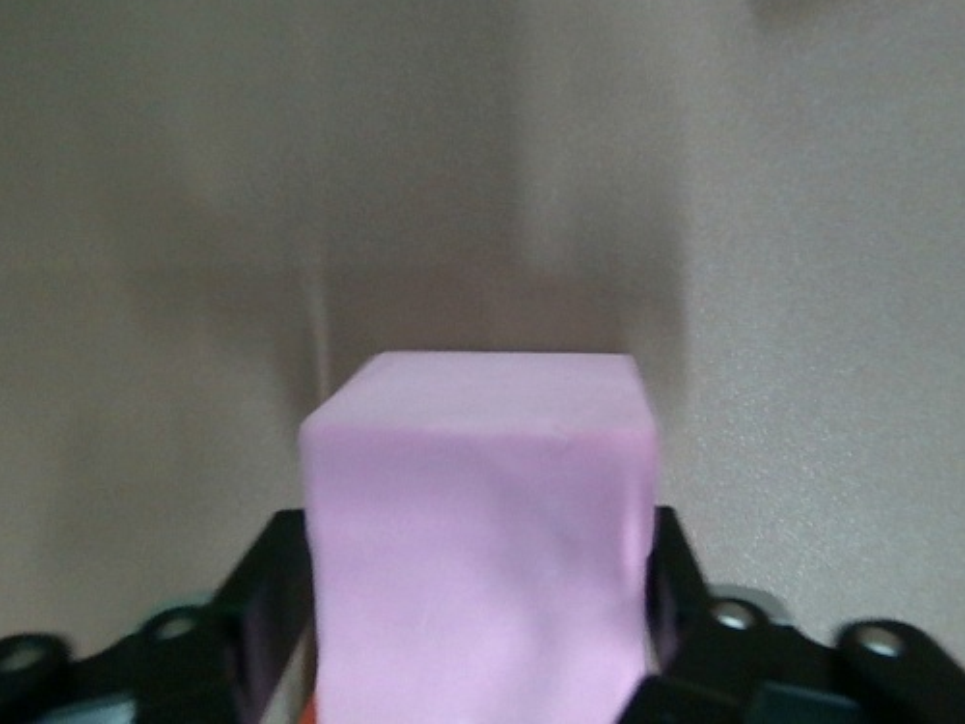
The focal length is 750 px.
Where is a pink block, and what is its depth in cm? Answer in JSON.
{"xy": [479, 483], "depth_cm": 13.3}
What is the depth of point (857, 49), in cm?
17.6
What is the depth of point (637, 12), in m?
0.18
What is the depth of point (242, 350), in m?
0.19
